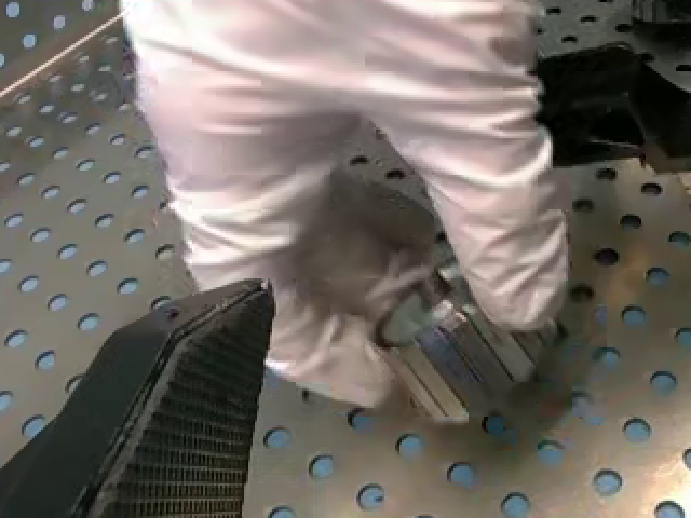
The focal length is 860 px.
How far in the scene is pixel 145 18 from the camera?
14.3 centimetres

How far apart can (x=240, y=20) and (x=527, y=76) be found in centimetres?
5.1

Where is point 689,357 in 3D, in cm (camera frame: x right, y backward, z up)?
(8.8, -20.9, -2.6)

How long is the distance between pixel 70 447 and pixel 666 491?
0.508 feet

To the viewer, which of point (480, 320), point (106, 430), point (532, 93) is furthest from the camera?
point (480, 320)

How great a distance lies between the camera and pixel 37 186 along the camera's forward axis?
0.318 metres

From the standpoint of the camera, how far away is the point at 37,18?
0.367 meters

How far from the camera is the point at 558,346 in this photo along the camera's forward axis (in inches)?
8.66

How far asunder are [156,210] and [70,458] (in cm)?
23.2

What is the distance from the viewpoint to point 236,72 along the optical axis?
13.8cm

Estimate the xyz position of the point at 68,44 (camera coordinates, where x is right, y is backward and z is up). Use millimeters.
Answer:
(-120, -379, 94)

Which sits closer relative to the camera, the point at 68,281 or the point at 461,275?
the point at 461,275

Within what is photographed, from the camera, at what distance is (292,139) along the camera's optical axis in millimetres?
151

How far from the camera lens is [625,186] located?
252mm

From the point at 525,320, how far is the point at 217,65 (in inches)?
3.18

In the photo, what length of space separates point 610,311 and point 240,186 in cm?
11.5

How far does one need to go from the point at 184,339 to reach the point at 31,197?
25.0cm

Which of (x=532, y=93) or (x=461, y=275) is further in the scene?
(x=461, y=275)

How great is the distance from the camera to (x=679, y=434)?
197 millimetres

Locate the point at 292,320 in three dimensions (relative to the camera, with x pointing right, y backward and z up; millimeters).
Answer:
(-11, -182, -13)

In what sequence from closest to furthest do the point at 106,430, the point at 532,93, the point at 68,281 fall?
the point at 106,430 → the point at 532,93 → the point at 68,281

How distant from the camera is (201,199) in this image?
160mm

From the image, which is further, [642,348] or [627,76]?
[642,348]
